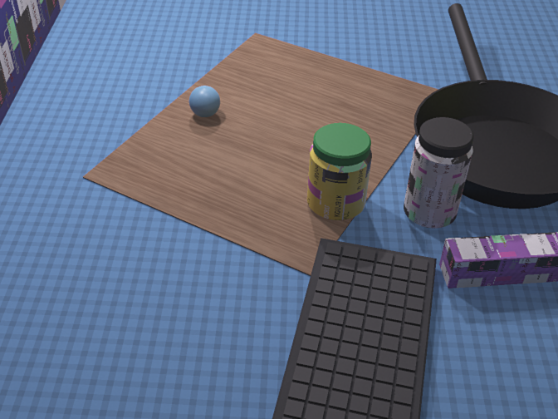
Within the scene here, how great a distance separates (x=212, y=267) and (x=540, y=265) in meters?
0.35

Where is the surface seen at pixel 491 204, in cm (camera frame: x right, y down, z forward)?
(25.8, -0.6, 91.5)

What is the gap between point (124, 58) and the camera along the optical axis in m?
1.15

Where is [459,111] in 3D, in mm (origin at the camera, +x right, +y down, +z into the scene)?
(250, -135, 1040)

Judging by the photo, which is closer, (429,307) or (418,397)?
(418,397)

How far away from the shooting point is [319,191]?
861 mm

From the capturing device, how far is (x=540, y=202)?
2.939 feet

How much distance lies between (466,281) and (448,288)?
20 millimetres

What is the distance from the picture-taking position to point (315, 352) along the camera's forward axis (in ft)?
2.39

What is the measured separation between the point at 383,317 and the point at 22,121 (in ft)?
1.88

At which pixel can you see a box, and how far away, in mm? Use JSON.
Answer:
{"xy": [531, 258], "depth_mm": 795}

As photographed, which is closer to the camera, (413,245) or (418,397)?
(418,397)

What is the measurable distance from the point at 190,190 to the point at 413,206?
0.27 metres

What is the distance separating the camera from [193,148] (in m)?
0.98

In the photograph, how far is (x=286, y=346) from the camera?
75.3cm

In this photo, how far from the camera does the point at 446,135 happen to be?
816mm

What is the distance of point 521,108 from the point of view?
40.92 inches

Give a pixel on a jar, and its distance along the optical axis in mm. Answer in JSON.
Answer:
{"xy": [339, 171], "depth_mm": 830}

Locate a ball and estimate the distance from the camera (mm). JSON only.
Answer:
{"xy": [204, 101], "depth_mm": 1003}
